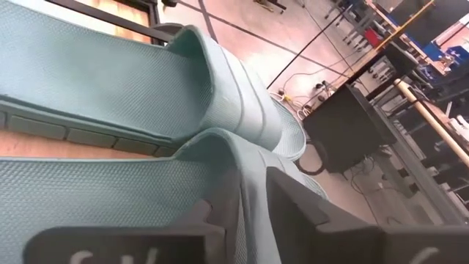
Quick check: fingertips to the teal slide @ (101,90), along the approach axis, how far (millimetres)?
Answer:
about 51 mm
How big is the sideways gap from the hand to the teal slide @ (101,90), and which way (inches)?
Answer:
left: 3.6 in
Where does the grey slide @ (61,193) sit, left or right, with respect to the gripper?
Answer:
left
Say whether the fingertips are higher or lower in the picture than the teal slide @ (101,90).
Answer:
lower
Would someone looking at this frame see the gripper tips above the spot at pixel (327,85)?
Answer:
no
